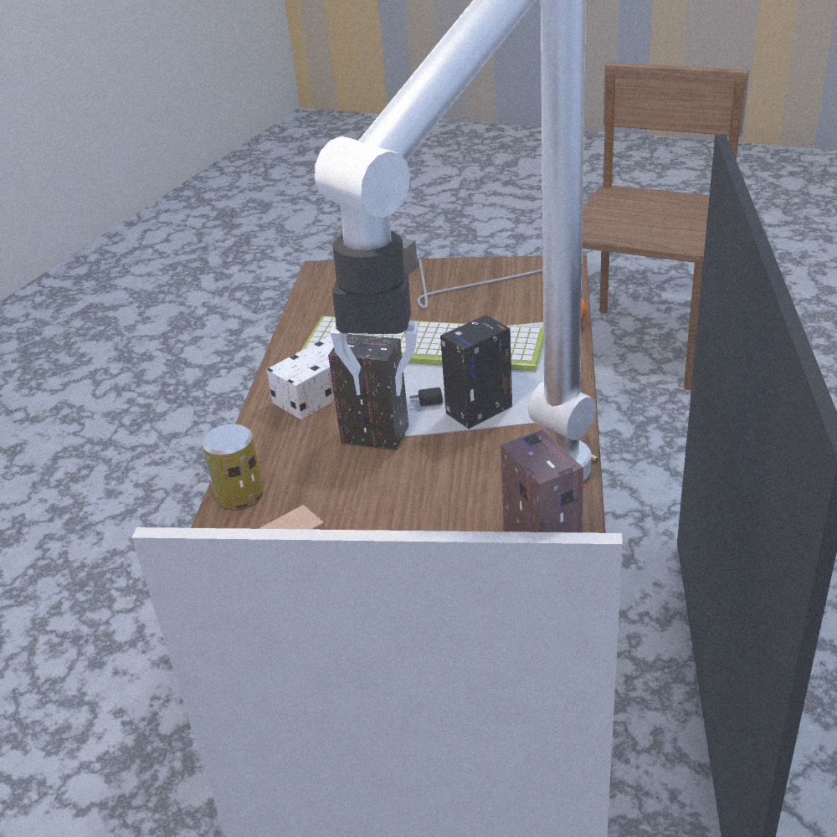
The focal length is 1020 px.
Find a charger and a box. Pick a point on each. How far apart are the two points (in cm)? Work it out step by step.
Charger: at (428, 397), depth ~ 170.0 cm
Box: at (477, 371), depth ~ 160.5 cm
Difference across the image ~ 8.6 cm
Depth difference = 170.0 - 160.5 = 9.5 cm
Total distance = sqrt(difference across the image**2 + depth difference**2) = sqrt(8.6**2 + 9.5**2) = 12.8 cm
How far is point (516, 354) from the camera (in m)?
1.799
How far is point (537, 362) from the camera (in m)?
1.788
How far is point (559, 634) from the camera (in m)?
1.342
